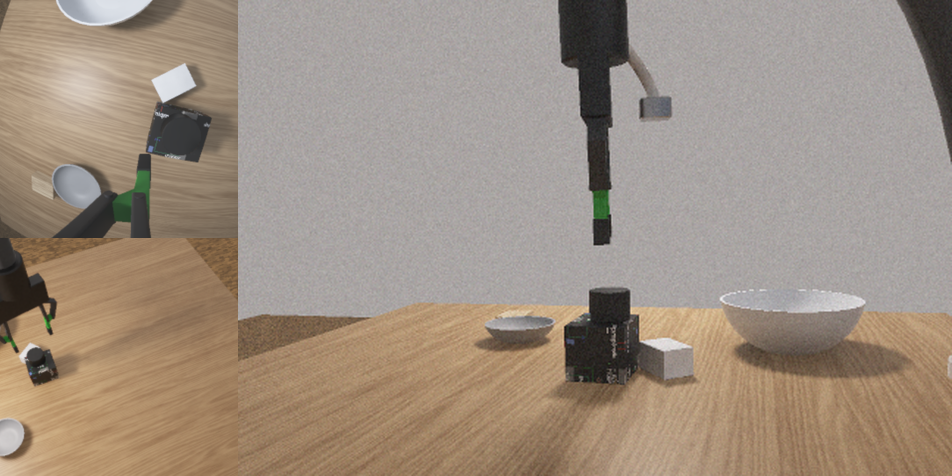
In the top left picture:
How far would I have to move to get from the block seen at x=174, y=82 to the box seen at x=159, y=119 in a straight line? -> 6.0 cm
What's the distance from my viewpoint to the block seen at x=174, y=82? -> 23.4 cm
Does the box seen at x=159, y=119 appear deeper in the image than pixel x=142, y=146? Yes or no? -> no
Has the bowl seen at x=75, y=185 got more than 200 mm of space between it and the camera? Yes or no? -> yes
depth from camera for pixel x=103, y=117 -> 29.7 cm
